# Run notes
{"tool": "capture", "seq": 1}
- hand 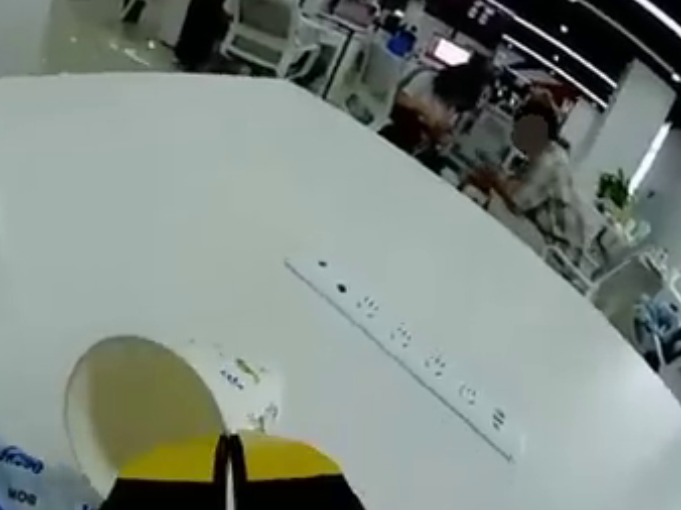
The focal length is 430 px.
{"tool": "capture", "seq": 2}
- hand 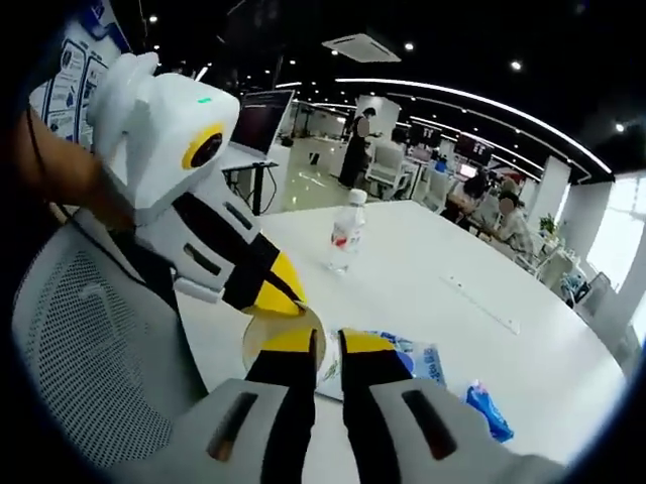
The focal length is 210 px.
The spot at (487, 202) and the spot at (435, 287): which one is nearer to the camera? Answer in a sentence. Looking at the spot at (487, 202) and the spot at (435, 287), what sits nearer the lens is the spot at (435, 287).
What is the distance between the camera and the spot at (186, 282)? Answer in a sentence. The spot at (186, 282) appears at a camera distance of 0.101 meters.
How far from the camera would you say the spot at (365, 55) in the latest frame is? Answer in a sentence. Relative to the camera, the spot at (365, 55) in the latest frame sits at a depth of 2.507 meters.
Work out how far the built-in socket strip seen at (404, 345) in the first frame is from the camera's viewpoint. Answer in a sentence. The photo places the built-in socket strip seen at (404, 345) in the first frame at a depth of 0.383 meters.
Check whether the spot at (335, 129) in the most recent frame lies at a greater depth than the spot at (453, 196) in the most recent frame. Yep
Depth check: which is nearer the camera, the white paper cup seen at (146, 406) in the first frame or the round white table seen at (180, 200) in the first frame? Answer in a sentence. In the comparison between the white paper cup seen at (146, 406) in the first frame and the round white table seen at (180, 200) in the first frame, the closer to the camera is the white paper cup.
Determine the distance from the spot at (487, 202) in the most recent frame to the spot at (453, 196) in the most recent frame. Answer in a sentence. The straight-line distance between the spot at (487, 202) in the most recent frame and the spot at (453, 196) in the most recent frame is 0.424 meters.
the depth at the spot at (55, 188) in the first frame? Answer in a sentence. Looking through the camera, the spot at (55, 188) in the first frame is about 0.310 meters away.
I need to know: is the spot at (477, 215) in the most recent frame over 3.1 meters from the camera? Nope
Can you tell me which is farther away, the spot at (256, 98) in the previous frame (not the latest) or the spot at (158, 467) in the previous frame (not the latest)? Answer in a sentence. Checking the spot at (256, 98) in the previous frame (not the latest) against the spot at (158, 467) in the previous frame (not the latest), the farther from the camera turns out to be the spot at (256, 98) in the previous frame (not the latest).
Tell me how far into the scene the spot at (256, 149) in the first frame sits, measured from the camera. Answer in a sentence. The spot at (256, 149) in the first frame has a depth from the camera of 0.569 meters.
